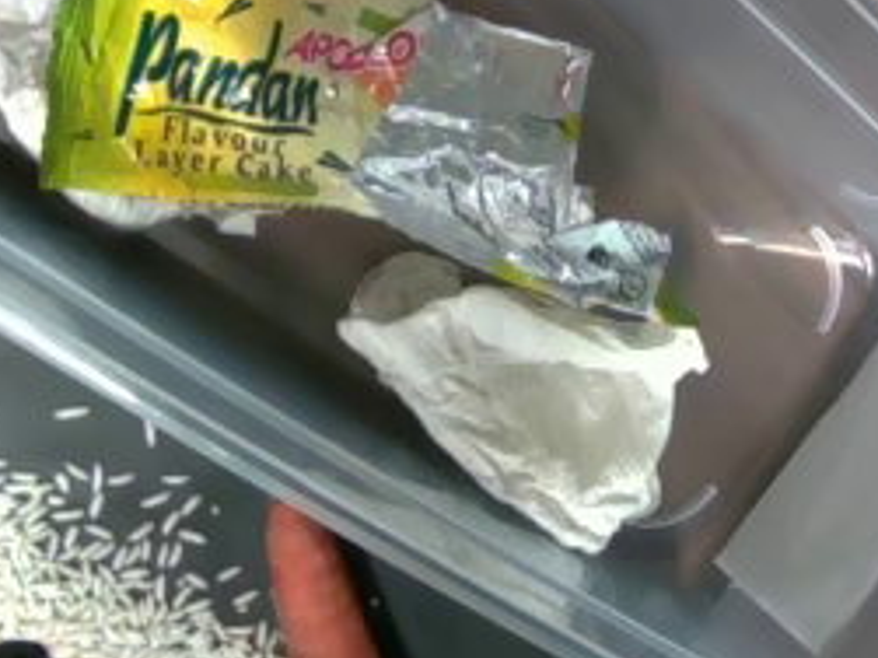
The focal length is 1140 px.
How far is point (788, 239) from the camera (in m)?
0.32
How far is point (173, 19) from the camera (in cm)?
21.5
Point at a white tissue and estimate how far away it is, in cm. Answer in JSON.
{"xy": [536, 383], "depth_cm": 26.3}
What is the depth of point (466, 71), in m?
0.26
